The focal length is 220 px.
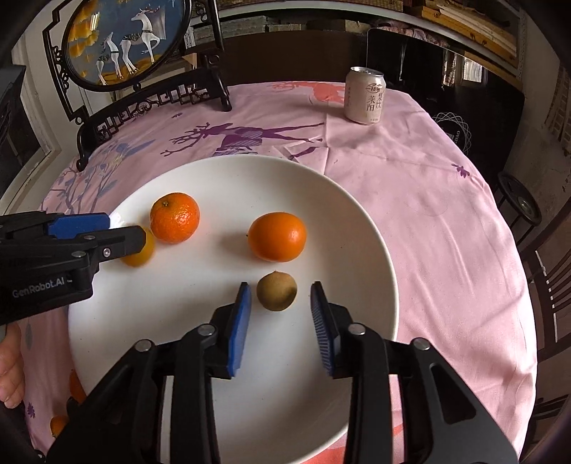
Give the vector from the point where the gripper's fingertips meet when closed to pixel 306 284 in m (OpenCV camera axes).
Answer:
(0.015, 0.000, 0.021)

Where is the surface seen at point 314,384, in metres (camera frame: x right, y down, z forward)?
(0.019, 0.089, 0.106)

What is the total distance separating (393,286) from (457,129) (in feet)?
3.802

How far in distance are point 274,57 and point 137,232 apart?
105.6 centimetres

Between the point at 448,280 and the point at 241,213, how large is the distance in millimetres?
189

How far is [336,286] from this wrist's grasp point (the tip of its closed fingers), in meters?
0.038

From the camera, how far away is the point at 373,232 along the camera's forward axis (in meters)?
0.139

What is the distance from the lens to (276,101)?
37.5 centimetres

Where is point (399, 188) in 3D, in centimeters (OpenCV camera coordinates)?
(12.4, -4.7, 20.7)

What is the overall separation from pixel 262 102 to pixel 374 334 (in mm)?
435

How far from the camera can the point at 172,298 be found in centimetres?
14.9

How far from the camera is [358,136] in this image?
27.0 cm

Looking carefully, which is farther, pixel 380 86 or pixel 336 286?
pixel 380 86

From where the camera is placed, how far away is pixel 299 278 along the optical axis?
0.153 metres

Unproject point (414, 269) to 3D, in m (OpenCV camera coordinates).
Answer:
(0.106, 0.029, 0.153)

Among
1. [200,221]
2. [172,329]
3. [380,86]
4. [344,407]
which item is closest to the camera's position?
[344,407]

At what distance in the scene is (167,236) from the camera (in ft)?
0.518

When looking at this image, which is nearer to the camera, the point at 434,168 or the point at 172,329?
the point at 172,329

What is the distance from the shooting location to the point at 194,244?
17.7 centimetres

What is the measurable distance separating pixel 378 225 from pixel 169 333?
19.1 cm

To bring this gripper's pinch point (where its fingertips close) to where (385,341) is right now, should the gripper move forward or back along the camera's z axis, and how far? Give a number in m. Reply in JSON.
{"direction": "back", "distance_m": 0.057}

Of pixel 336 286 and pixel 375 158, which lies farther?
pixel 375 158

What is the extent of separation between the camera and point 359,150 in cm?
23.6

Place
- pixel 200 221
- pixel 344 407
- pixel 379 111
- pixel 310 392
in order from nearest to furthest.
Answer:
pixel 344 407 → pixel 310 392 → pixel 200 221 → pixel 379 111

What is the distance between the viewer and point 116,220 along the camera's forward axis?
0.562 feet

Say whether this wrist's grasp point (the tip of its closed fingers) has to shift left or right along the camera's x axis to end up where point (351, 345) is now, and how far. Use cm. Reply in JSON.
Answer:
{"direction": "right", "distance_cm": 2.4}

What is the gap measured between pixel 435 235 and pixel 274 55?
104.2 centimetres
